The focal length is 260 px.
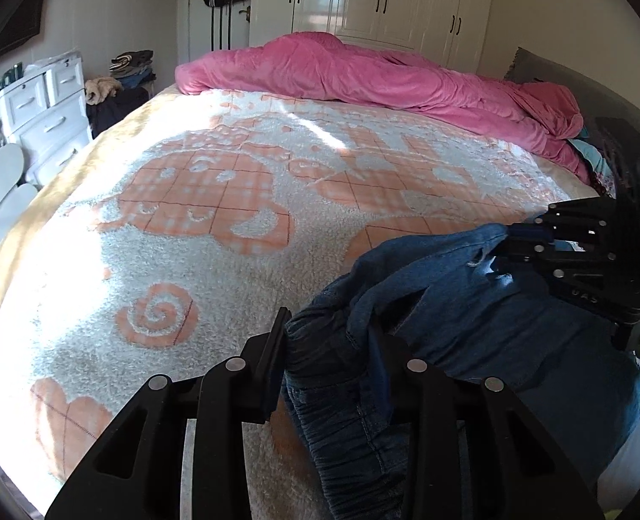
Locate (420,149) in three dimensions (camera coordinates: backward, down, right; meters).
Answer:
(-0.425, -0.202, 0.185)

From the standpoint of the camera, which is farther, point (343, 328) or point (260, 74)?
point (260, 74)

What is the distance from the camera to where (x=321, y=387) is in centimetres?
12.4

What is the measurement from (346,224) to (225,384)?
0.21 m

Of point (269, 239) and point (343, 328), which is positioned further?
point (269, 239)

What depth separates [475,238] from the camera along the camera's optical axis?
0.16 m

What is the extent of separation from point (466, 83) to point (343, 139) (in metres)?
0.62

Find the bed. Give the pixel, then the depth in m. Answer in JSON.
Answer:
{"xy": [163, 254], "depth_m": 0.209}

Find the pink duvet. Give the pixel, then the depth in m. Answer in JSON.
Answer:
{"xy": [367, 76], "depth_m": 0.580}

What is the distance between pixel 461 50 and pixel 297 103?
2692 millimetres

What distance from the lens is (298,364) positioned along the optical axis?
0.402 feet

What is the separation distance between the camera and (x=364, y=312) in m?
0.12

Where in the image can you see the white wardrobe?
(392, 12)

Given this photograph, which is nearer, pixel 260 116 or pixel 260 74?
pixel 260 116

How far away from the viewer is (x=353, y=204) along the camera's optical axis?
282mm

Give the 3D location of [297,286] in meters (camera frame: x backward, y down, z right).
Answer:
(-0.205, 0.021, -0.018)

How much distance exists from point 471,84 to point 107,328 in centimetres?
104.5

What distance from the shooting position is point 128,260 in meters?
0.20

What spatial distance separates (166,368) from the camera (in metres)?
0.15

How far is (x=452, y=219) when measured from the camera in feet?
0.95
